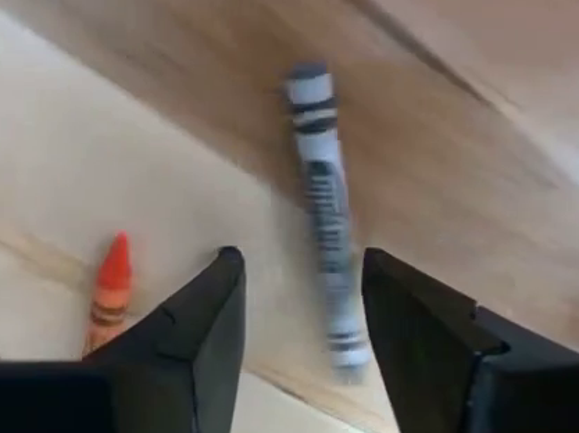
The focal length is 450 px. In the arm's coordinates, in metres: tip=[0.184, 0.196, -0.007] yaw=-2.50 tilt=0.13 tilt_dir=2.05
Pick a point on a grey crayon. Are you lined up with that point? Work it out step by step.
Grey crayon: at (322, 231)
Going straight down, the gripper lands at: (311, 255)
Error right in the image ≈ 0.003 m
Error up in the image ≈ 0.007 m
Image right, in the arm's axes = (cos(yaw), sin(yaw)) = (cos(-2.50), sin(-2.50)) = (-0.801, -0.598)
Image up, in the arm's axes = (-sin(yaw), cos(yaw)) = (0.598, -0.801)
Move = error right × image right + error up × image up = 0.003 × (-0.801, -0.598) + 0.007 × (0.598, -0.801) = (0.002, -0.007) m
Target = tip + move = (0.184, 0.196) + (0.002, -0.007) = (0.186, 0.189) m
Length of the move = √(0.002² + (-0.007)²) = 0.007 m
Lined up (within 0.02 m)? 0.007 < 0.02, so yes
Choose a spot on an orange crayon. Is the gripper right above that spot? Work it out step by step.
Orange crayon: at (111, 293)
Going straight down, the gripper lands at: (311, 255)
Error right in the image ≈ -0.048 m
Error up in the image ≈ -0.006 m
Image right, in the arm's axes = (cos(yaw), sin(yaw)) = (cos(-2.50), sin(-2.50)) = (-0.801, -0.598)
Image up, in the arm's axes = (-sin(yaw), cos(yaw)) = (0.598, -0.801)
Move = error right × image right + error up × image up = -0.048 × (-0.801, -0.598) + (-0.006) × (0.598, -0.801) = (0.035, 0.034) m
Target = tip + move = (0.184, 0.196) + (0.035, 0.034) = (0.219, 0.230) m
Length of the move = √(0.035² + 0.034²) = 0.049 m
Lined up (within 0.02 m)? 0.049 ≥ 0.02, so no
